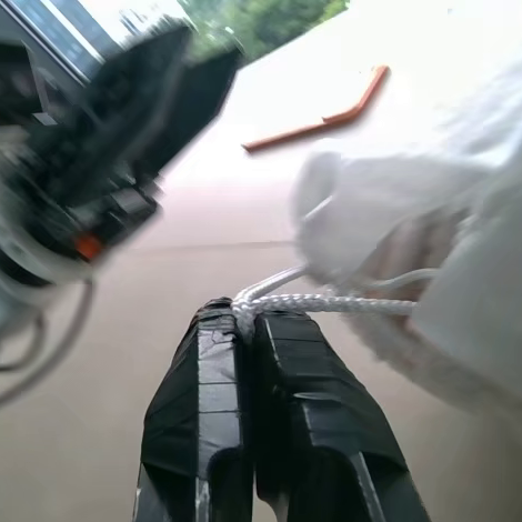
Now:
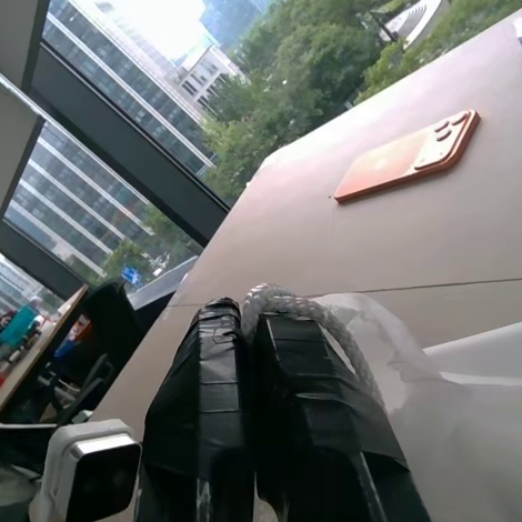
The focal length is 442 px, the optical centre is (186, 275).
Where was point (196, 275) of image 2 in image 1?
hidden
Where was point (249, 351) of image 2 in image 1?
on the gripper
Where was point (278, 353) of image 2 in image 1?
on the gripper
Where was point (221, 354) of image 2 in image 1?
on the gripper
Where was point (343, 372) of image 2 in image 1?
on the gripper
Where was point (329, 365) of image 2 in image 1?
on the gripper
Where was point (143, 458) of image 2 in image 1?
on the gripper
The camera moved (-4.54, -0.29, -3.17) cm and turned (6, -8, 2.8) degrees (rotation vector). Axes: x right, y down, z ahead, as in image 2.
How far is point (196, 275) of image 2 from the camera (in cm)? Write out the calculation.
Same point in image 1: hidden, so can't triangulate
Depth ~ 71.7 cm
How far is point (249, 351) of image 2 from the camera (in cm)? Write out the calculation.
Same point in image 1: it moves with the camera, so can't triangulate
Depth ~ 7.9 cm
